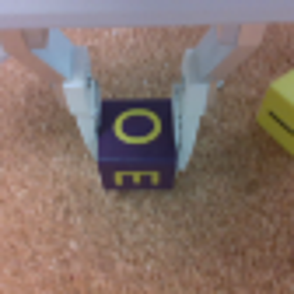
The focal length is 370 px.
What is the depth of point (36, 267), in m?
0.189
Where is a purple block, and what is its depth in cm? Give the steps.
Position in the image: (138, 148)
Opposite edges: (99, 143), (173, 143)
Span in the image = 173 − 99 = 74 px
Physical span ≈ 3.6 cm
Depth = focal length × physical span / span in the image = 370 × 3.6 / 74 = 18.0 cm
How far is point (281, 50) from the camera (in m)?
0.268
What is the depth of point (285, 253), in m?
0.193
